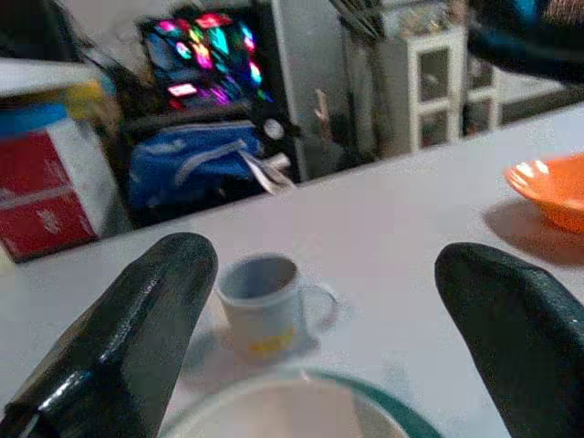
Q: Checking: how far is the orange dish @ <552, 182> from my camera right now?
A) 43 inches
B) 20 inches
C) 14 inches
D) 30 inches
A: B
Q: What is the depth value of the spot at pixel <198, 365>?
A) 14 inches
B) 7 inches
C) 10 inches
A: A
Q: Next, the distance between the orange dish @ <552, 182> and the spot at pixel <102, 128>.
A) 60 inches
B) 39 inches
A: B
